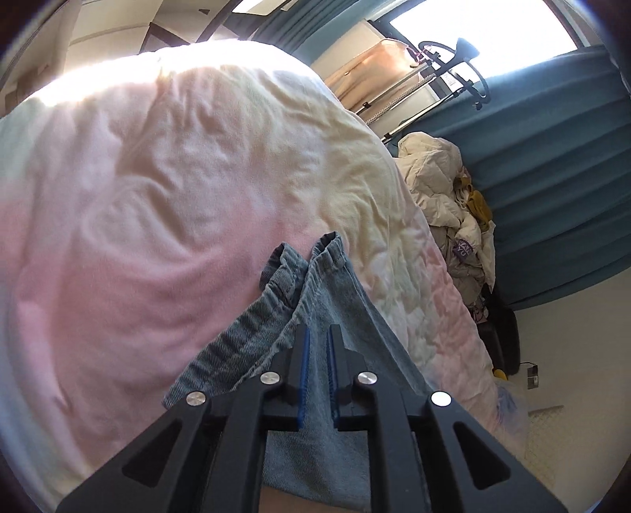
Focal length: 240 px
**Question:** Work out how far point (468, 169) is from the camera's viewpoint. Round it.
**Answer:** 1.14 meters

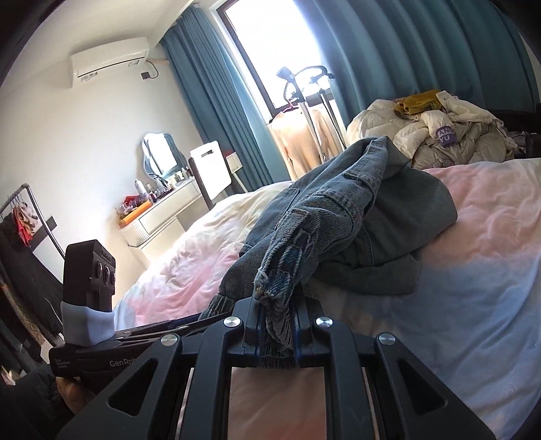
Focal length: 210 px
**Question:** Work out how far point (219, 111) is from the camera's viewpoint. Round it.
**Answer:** 1.64 meters

